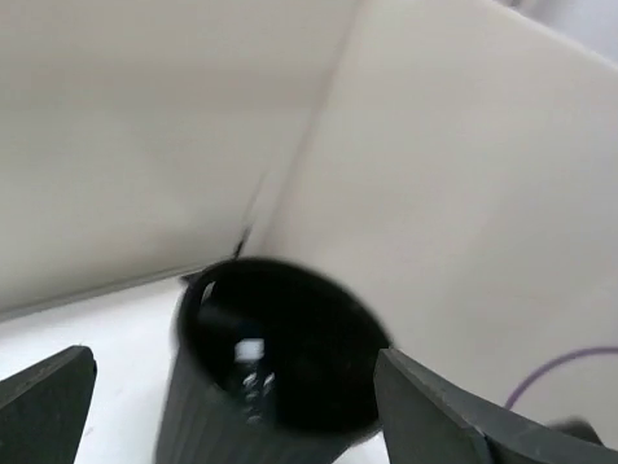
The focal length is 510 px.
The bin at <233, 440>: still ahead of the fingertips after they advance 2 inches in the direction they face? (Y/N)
Y
